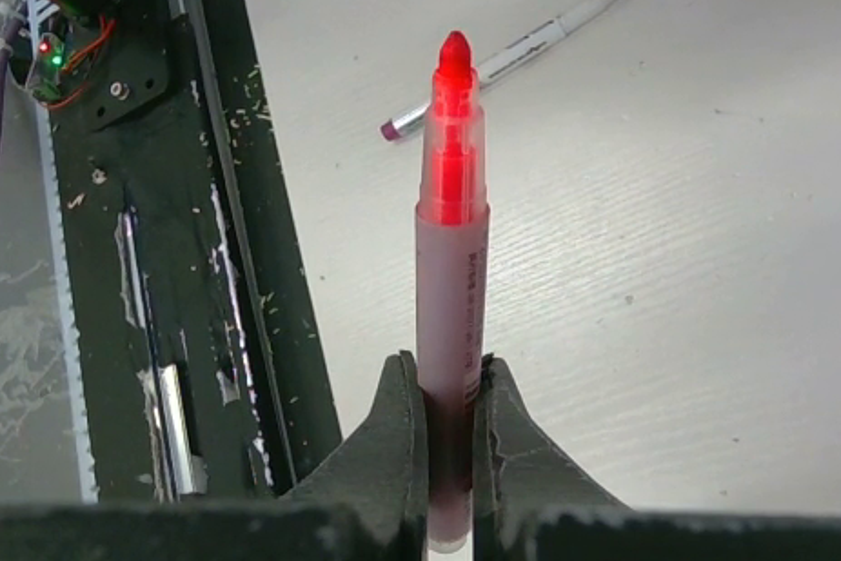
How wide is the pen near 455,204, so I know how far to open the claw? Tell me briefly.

Best guess: 10 millimetres.

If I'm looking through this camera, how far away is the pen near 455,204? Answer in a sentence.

I'd estimate 97 millimetres.

